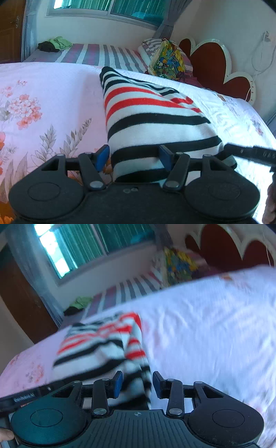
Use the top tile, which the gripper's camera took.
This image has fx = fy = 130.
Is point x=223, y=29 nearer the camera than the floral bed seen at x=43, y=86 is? nope
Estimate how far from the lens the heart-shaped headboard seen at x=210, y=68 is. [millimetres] 1247 millimetres
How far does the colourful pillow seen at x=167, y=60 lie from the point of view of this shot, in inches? 47.4 inches
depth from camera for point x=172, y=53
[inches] 47.1 inches
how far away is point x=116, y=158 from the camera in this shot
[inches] 5.4 inches
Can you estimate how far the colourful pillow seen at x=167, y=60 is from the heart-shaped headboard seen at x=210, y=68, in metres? 0.561 metres
